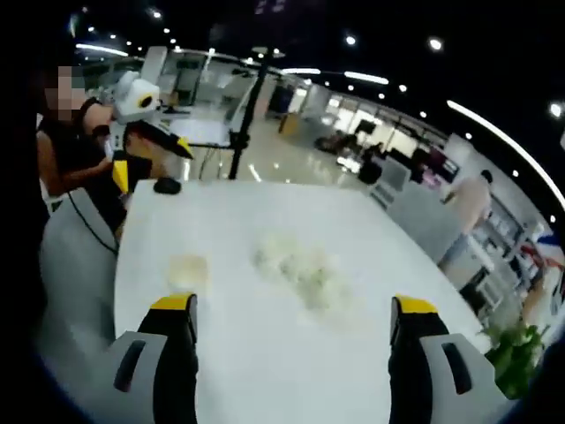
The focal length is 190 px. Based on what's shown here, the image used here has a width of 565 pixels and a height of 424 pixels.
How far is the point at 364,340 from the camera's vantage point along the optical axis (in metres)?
0.335

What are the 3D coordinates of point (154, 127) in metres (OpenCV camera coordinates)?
(-0.246, -0.157, 0.242)

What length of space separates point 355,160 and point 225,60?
5.307 meters

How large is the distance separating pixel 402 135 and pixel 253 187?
18.548 feet

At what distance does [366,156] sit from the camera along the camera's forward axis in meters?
4.675

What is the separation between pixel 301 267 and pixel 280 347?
0.172 metres

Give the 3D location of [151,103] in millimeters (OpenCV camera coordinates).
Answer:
(-230, -182, 200)

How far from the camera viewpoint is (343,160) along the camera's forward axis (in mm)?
5128

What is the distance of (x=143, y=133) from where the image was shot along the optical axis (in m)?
0.237

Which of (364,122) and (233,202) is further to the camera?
(364,122)

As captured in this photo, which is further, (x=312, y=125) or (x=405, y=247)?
(x=312, y=125)

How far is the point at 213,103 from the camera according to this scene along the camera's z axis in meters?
4.945

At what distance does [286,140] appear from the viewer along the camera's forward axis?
17.646 ft

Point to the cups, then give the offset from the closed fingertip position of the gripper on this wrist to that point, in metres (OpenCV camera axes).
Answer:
(301, 268), offset (0.008, 0.057, 0.255)

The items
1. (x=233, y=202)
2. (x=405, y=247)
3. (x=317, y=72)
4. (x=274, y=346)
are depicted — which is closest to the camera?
(x=274, y=346)

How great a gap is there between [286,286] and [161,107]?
7.644 ft

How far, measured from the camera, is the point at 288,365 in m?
0.254

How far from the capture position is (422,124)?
4.043 m
